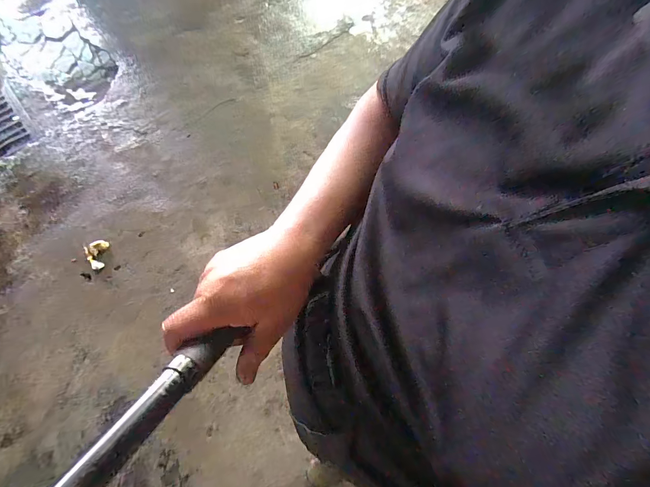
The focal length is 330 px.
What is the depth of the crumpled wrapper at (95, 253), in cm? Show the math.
Edges: (97, 240), (97, 271)
True size: about 13.5 cm
Apparent size = 271 - 240 = 31 px
Distance from the camera = focal length * true size / apparent size = 330 * 13.5 / 31 = 143.7 cm
